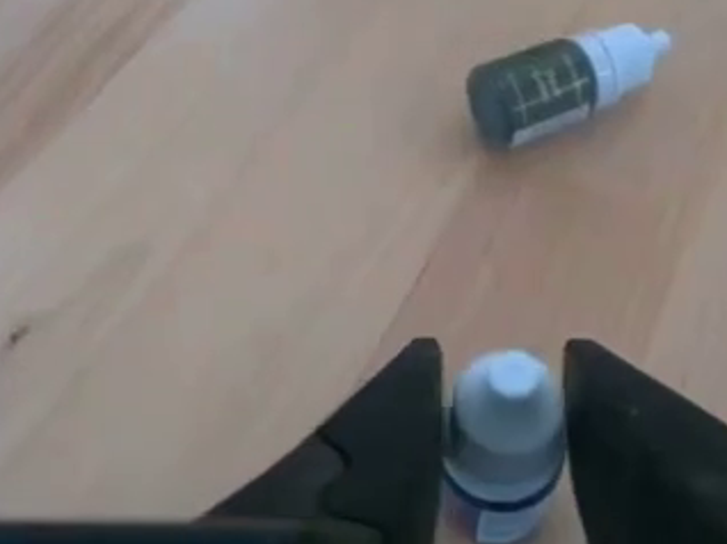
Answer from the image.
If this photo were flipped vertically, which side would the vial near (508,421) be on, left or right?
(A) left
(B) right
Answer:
(B)
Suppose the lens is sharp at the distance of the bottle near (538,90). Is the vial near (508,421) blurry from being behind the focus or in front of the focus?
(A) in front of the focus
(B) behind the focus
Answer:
(A)
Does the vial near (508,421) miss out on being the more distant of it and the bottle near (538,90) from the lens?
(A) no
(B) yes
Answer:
(B)
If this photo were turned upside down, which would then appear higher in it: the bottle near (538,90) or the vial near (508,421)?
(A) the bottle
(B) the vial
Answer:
(B)
